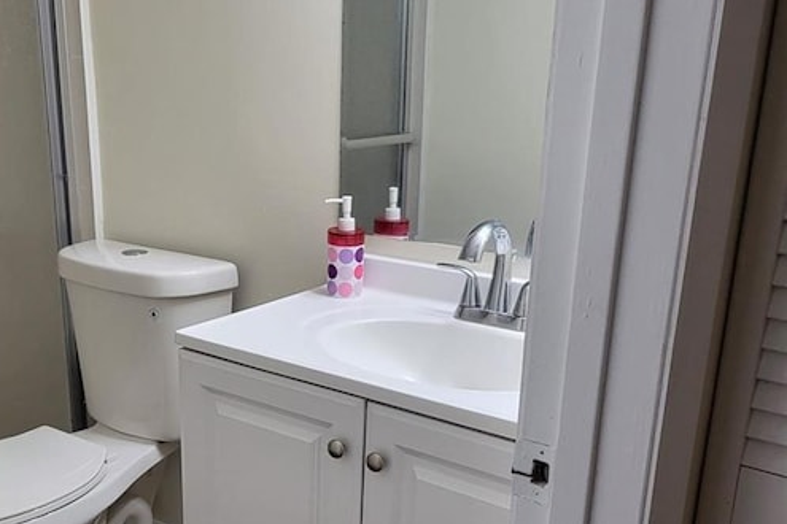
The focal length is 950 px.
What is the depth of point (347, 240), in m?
1.744
